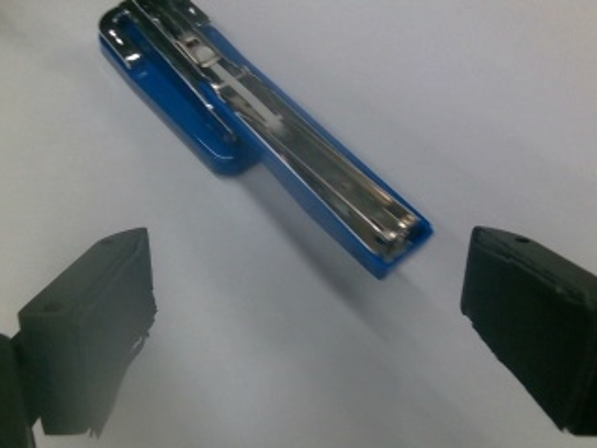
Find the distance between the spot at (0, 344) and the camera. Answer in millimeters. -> 59 mm
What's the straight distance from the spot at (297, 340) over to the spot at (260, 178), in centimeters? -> 7.5 cm
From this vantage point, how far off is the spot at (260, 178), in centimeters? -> 18.7 cm
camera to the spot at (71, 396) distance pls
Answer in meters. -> 0.063 m
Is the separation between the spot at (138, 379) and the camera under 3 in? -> no
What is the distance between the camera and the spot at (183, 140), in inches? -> 7.7 in
